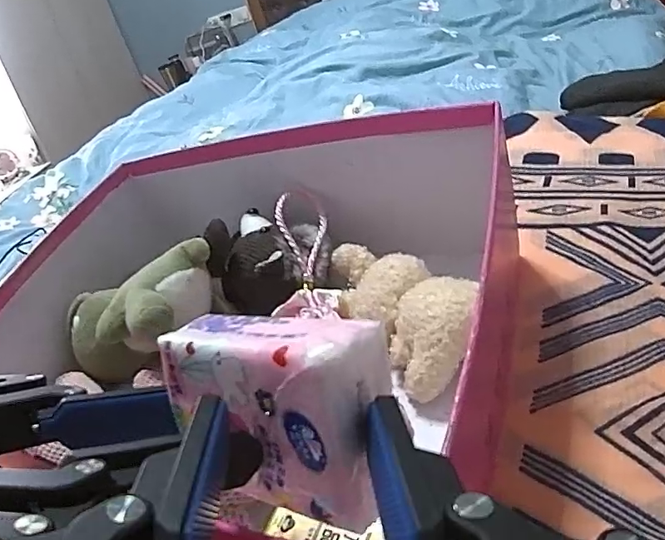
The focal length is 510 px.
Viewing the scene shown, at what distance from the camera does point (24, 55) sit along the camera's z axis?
2056mm

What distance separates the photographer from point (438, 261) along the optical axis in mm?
326

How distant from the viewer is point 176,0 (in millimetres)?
2303

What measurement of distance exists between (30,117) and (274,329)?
2605 mm

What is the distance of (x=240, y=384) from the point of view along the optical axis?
131mm

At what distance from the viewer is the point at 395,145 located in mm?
292

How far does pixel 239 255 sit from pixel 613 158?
308mm

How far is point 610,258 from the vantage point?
0.288 metres

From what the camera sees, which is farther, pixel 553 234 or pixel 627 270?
pixel 553 234

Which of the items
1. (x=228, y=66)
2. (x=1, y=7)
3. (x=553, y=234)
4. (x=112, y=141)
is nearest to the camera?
(x=553, y=234)

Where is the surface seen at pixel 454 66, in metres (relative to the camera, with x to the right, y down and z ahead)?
(0.238, -0.392, 0.915)

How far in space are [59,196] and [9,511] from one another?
1.208 meters

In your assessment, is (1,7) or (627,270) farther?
(1,7)

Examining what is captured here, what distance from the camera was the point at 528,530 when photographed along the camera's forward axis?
0.070 meters

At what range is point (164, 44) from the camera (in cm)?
250.3

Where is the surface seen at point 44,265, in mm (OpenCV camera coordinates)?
(-198, -5, 314)

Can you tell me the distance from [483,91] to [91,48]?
239.7 cm

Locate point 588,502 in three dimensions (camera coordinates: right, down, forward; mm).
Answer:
(112, 98, 184)

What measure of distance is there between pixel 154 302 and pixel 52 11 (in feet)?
8.871

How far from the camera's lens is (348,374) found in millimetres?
117

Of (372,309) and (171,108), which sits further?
(171,108)

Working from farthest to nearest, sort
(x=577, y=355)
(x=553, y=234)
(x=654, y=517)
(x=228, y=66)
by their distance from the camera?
(x=228, y=66)
(x=553, y=234)
(x=577, y=355)
(x=654, y=517)

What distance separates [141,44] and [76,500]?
2.968 m
